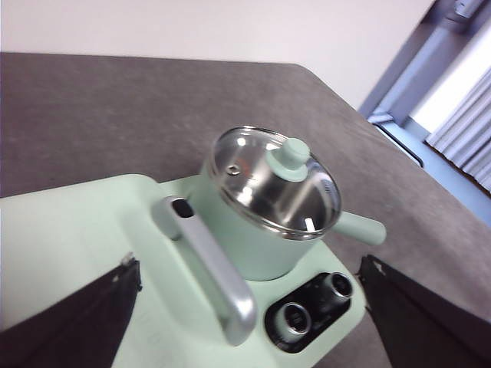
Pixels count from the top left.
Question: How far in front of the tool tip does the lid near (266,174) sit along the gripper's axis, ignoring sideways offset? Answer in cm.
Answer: The along-axis distance from the fingertips to the lid near (266,174) works out to 22.6 centimeters.

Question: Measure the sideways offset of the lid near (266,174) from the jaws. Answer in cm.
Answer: Measured sideways from the fingers, the position of the lid near (266,174) is 1.4 centimeters right.

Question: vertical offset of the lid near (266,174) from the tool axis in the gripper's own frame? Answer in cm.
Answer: The up/down move of the end effector in its own frame that lines it up with the lid near (266,174) is 4.2 centimeters down.

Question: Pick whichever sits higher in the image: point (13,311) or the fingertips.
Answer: In the image, the fingertips appear higher than point (13,311).

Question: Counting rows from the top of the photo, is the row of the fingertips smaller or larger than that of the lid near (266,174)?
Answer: The row number is larger for the fingertips.

